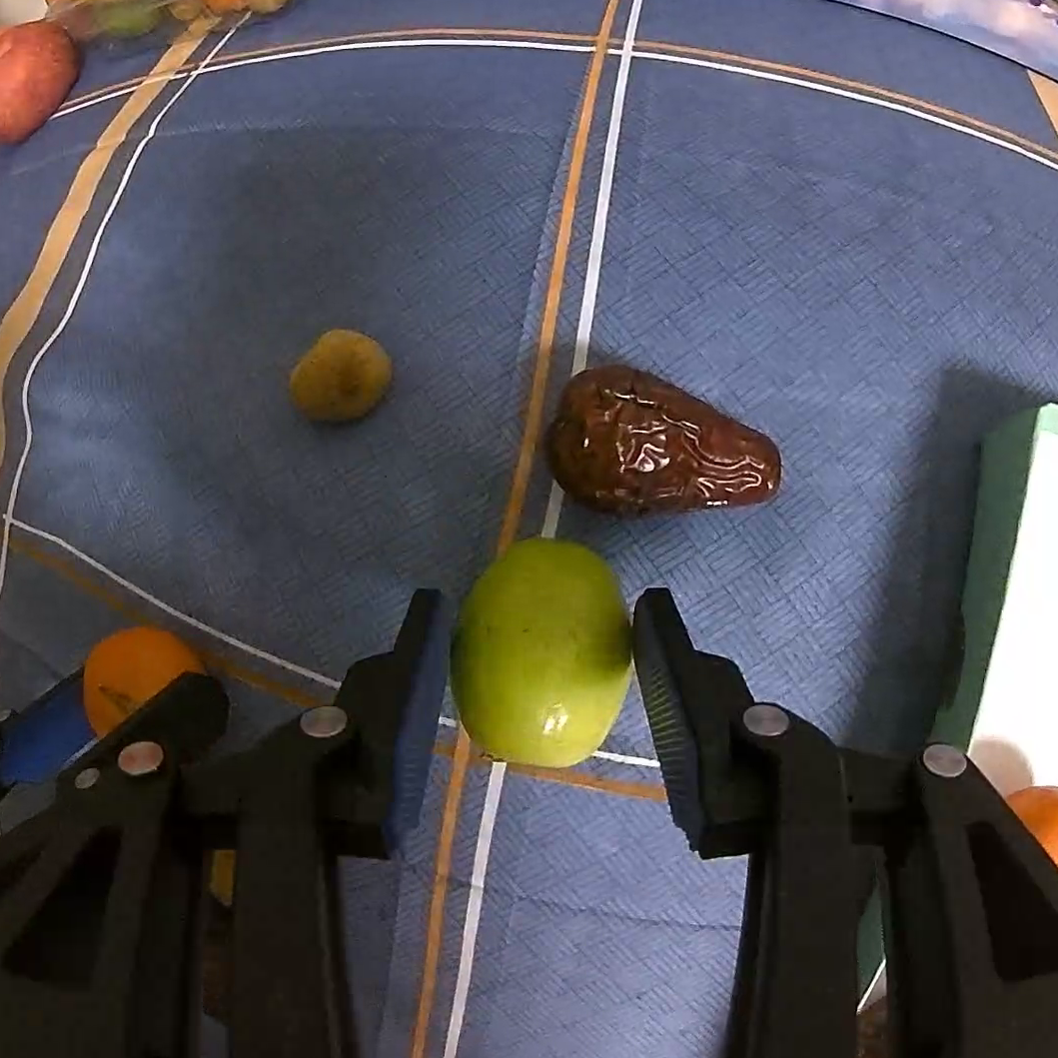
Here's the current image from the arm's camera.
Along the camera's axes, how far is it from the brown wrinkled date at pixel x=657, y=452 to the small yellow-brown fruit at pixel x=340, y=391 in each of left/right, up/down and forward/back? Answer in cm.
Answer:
7.6 cm to the left, then 1.6 cm up, then 2.1 cm forward
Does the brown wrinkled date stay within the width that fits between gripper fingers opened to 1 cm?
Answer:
No
